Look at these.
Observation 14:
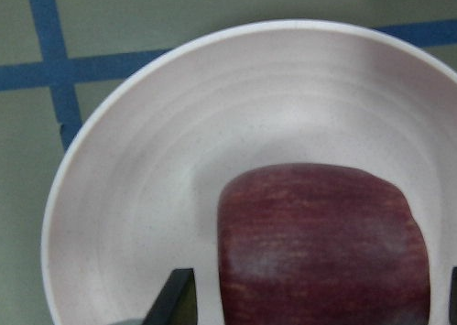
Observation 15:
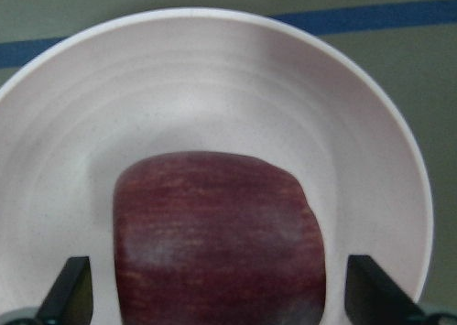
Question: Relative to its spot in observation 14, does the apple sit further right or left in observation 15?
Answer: left

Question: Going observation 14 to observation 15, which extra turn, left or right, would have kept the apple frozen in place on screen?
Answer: left

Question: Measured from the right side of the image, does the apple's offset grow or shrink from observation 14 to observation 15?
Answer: grow

